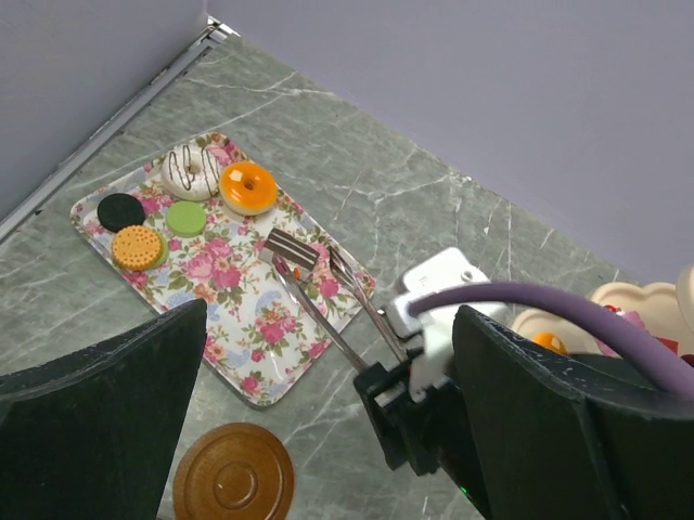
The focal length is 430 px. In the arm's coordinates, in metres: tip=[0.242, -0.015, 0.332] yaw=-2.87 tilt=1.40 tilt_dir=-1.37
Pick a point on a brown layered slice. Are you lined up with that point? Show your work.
Brown layered slice: pixel (293, 249)
Where the gripper would land if lowered vertically: (209, 427)
Error right in the picture ≈ 0.060 m
Error up in the picture ≈ 0.199 m
Picture right, in the arm's axes = (cos(yaw), sin(yaw)) = (cos(-2.87), sin(-2.87)) = (-0.963, -0.268)
Picture up, in the arm's axes = (-sin(yaw), cos(yaw)) = (0.268, -0.963)
Move = error right * picture right + error up * picture up = 0.060 * (-0.963, -0.268) + 0.199 * (0.268, -0.963) = (-0.004, -0.208) m
Target = tip + move = (0.242, -0.015) + (-0.004, -0.208) = (0.238, -0.223) m
Distance to move = sqrt((-0.004)^2 + (-0.208)^2) = 0.208 m
Lined up (within 0.02 m)? 0.208 >= 0.02, so no
